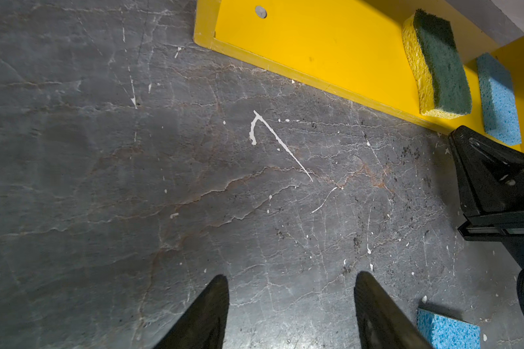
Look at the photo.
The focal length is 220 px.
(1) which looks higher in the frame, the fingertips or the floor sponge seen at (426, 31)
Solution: The floor sponge seen at (426, 31) is higher in the frame.
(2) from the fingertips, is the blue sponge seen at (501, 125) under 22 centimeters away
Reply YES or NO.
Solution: NO
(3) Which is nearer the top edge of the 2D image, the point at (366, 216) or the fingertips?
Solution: The point at (366, 216) is nearer the top of the 2D image than the fingertips.
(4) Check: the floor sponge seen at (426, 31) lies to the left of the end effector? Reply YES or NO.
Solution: NO
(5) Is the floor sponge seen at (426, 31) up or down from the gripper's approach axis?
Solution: You'd move up.
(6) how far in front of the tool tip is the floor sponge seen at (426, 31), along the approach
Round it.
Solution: It's 9 inches.
